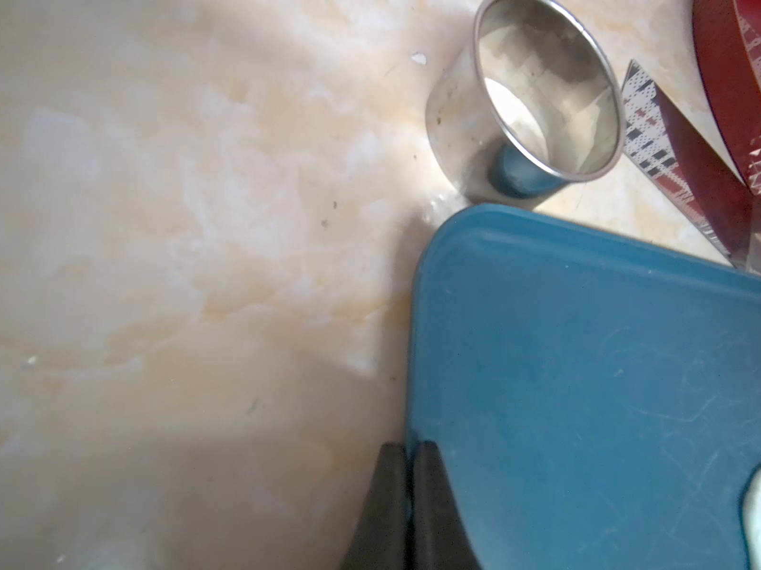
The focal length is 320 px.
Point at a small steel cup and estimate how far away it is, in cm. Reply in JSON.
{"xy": [525, 115], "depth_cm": 15.5}
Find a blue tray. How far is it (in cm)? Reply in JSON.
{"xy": [617, 371], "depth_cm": 13.6}
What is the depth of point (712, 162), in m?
0.221
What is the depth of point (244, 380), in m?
0.090
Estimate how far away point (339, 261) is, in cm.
10.8
